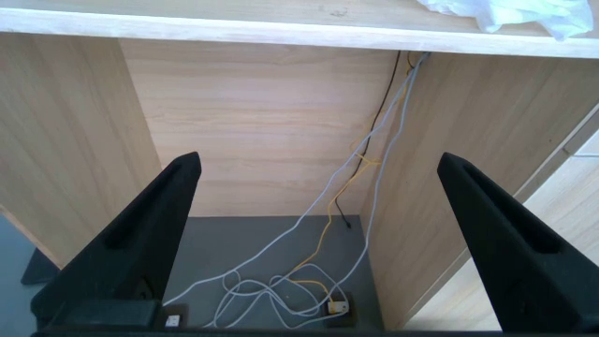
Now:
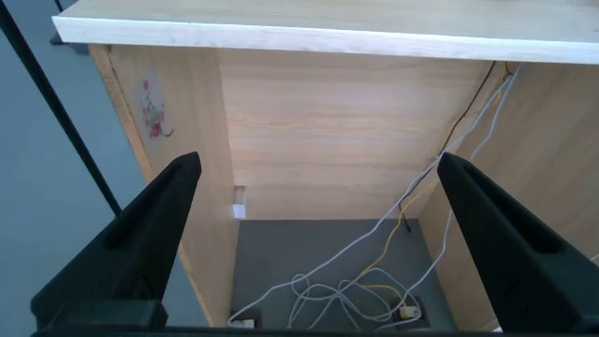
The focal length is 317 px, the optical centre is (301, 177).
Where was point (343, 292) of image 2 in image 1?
[272, 287]
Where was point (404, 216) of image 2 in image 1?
[342, 212]
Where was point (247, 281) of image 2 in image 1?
[178, 275]
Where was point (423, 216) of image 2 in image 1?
[362, 212]
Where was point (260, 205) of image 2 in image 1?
[197, 200]
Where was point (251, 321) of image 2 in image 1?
[176, 317]
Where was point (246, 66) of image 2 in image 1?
[152, 61]
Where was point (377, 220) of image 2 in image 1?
[318, 217]
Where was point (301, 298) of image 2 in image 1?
[230, 293]
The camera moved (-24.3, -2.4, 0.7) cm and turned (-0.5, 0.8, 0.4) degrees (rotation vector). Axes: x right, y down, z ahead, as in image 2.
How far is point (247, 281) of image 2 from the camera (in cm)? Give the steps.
Match in image 1: (178, 275)
Lens distortion: small
Corrected for the turn = (178, 275) rotated by (0.5, -0.8, -0.4) degrees = (174, 273)
Shift in x = 174 - 247 = -73 px
Pixels from centre = 174 - 301 = -127 px
Depth = (focal length * move right - pixels from centre * move ahead) / shift = (317 * (-24.3) - (-127) * 0.7) / (-73) = (-7703.1 - (-88.9)) / (-73) = -7614.2 / (-73) = 104.3 cm
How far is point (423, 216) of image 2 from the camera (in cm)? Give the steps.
Match in image 1: (362, 212)
Lens distortion: small
Corrected for the turn = (362, 212) rotated by (0.5, -0.8, -0.4) degrees = (358, 209)
Shift in x = 358 - 423 = -65 px
Pixels from centre = 358 - 301 = 57 px
Depth = (focal length * move right - pixels from centre * move ahead) / shift = (317 * (-24.3) - 57 * 0.7) / (-65) = (-7703.1 - 39.9) / (-65) = -7743 / (-65) = 119.1 cm
